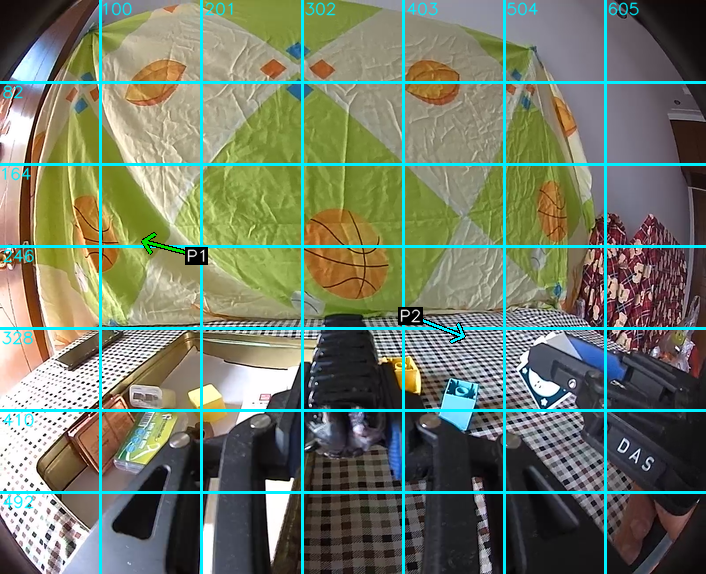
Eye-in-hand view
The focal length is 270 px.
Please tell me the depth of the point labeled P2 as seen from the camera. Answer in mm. 450
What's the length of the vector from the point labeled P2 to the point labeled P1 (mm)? 623
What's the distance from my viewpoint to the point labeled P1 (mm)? 397
